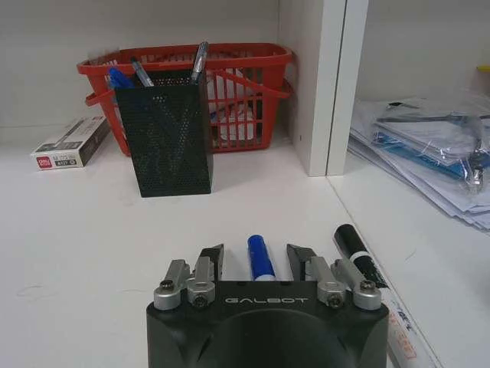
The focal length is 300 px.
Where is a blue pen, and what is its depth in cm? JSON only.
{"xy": [261, 258], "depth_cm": 20.1}
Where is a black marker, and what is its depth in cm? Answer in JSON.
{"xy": [357, 254], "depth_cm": 20.3}
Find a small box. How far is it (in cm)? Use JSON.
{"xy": [70, 143], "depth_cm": 37.7}
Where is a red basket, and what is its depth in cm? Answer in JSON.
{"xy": [230, 85], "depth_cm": 33.2}
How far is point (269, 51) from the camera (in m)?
0.450
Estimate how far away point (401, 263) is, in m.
0.215
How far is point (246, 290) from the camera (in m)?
0.132
